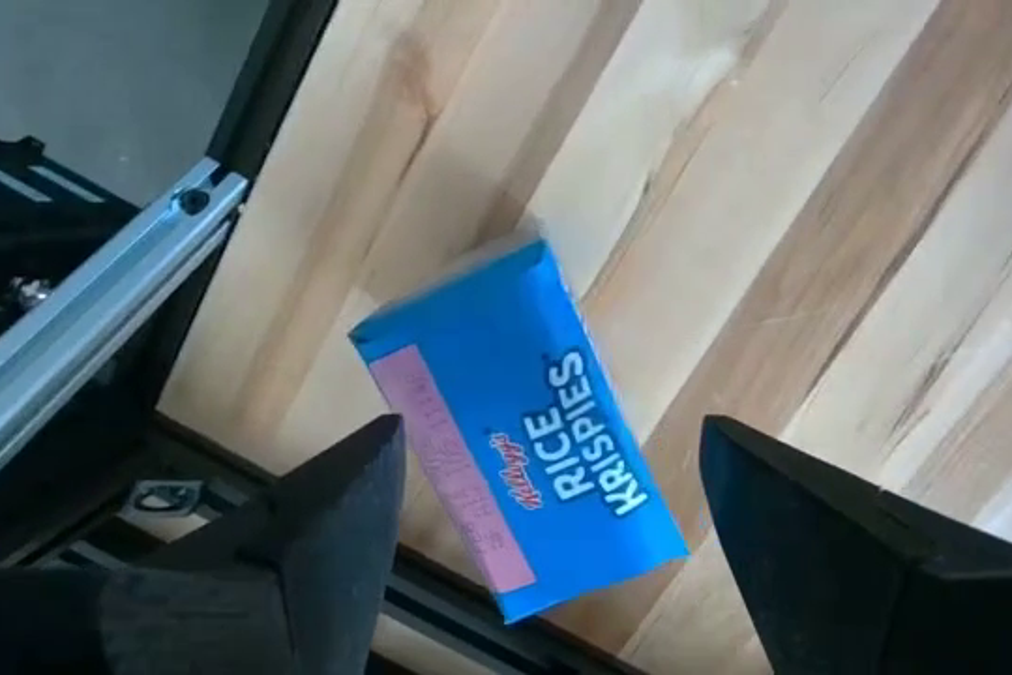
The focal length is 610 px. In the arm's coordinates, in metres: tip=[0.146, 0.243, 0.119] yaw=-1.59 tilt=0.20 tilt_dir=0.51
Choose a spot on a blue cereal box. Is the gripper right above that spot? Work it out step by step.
Blue cereal box: pixel (478, 355)
Where the gripper would land: (558, 432)
Offset right in the picture: about -0.014 m
Offset up in the picture: about 0.015 m
Picture right, in the arm's axes = (cos(yaw), sin(yaw)) = (cos(-1.59), sin(-1.59)) = (-0.019, -1.000)
Picture up, in the arm's axes = (-sin(yaw), cos(yaw)) = (1.000, -0.019)
Move = offset right * picture right + offset up * picture up = -0.014 * (-0.019, -1.000) + 0.015 * (1.000, -0.019) = (0.015, 0.014) m
New position = tip + move = (0.146, 0.243) + (0.015, 0.014) = (0.161, 0.257) m
Length of the move = sqrt(0.015^2 + 0.014^2) = 0.021 m
Lined up (within 0.02 m)? 0.021 >= 0.02, so no
